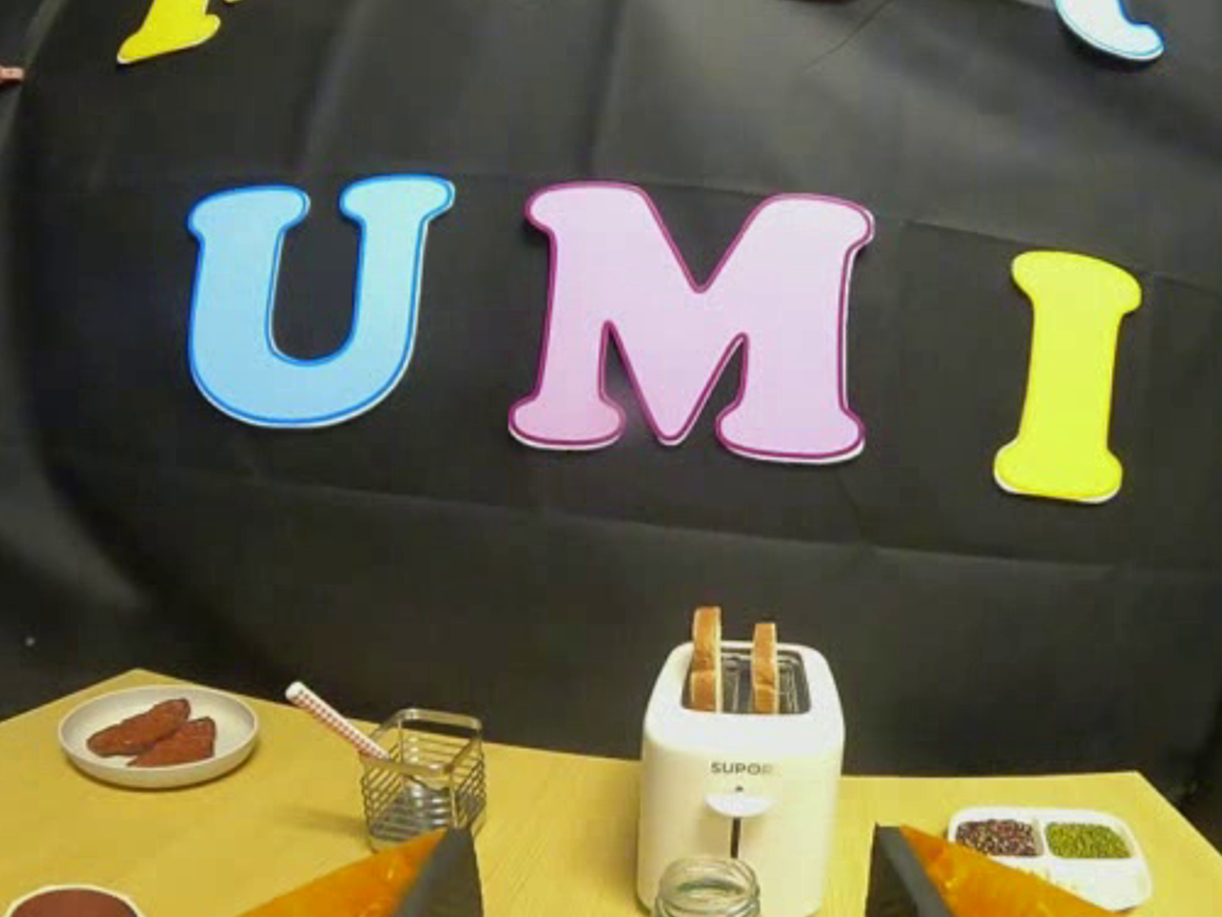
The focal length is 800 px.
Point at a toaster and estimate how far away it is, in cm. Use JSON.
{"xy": [734, 764], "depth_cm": 41.8}
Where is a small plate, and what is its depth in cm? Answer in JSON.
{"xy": [94, 715], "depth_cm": 61.9}
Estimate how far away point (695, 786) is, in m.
0.42
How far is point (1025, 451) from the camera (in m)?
0.75
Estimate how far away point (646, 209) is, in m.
0.75
